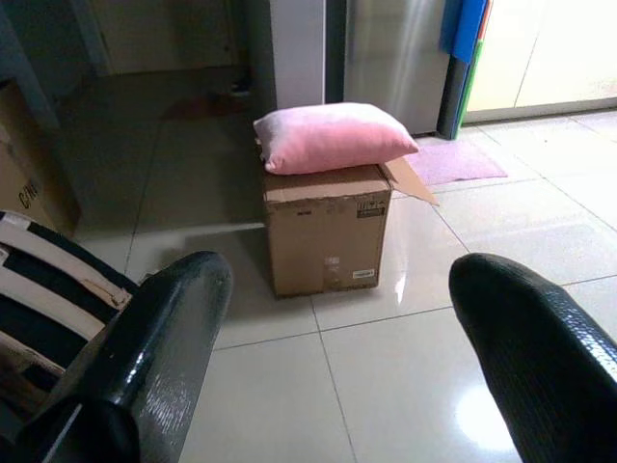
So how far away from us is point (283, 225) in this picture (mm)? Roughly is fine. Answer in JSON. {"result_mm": 972}
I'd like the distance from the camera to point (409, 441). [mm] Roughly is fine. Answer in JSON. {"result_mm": 829}
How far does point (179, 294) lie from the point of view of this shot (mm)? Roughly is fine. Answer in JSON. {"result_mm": 75}
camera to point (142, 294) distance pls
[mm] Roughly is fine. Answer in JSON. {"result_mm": 76}
